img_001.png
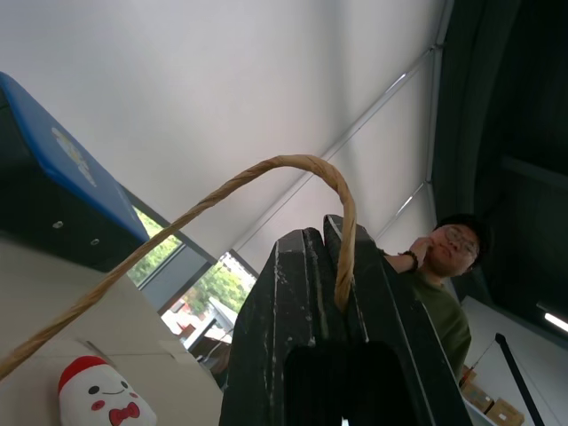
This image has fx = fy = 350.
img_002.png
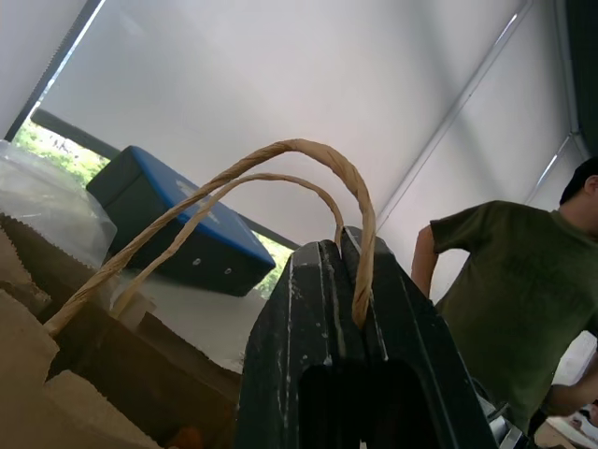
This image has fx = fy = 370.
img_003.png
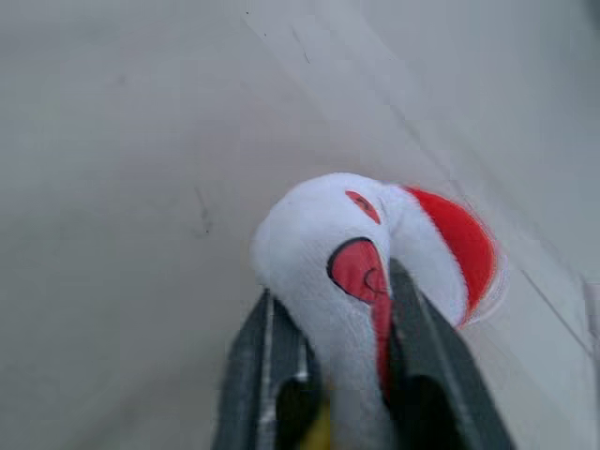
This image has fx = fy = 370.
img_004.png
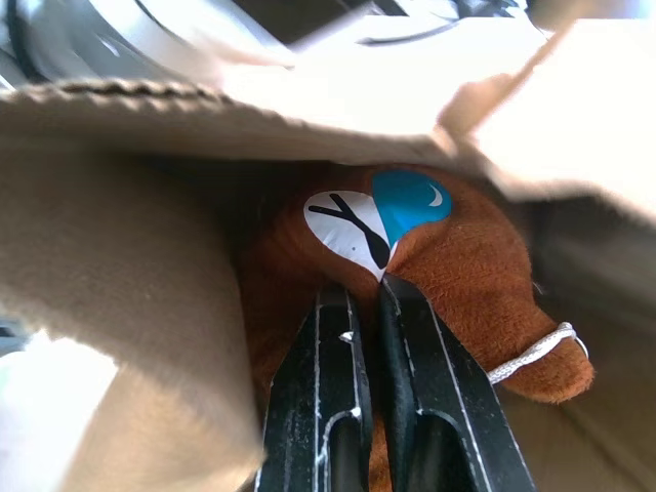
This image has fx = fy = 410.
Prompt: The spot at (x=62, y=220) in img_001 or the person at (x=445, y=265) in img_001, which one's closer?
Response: the spot at (x=62, y=220) in img_001

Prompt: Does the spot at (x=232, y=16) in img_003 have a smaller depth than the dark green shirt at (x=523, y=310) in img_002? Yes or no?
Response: yes

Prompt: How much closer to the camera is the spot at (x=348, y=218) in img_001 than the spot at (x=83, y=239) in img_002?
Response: 38.2 cm

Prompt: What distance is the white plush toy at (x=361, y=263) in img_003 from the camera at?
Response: about 6.6 cm

